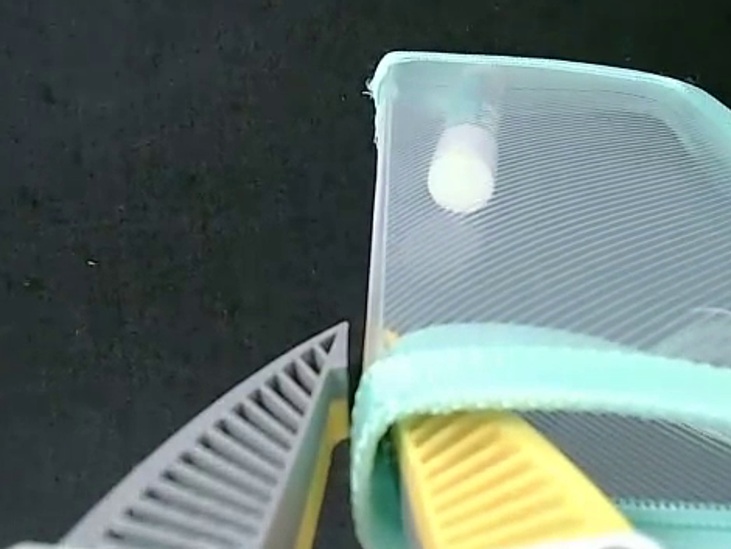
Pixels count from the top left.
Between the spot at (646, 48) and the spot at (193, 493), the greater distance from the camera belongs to the spot at (646, 48).
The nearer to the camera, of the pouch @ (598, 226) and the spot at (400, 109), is the pouch @ (598, 226).
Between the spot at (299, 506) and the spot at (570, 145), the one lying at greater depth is the spot at (570, 145).
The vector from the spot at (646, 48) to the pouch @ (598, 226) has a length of 10 centimeters.
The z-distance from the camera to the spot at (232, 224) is 28 centimeters.
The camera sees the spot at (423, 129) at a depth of 25 centimeters.
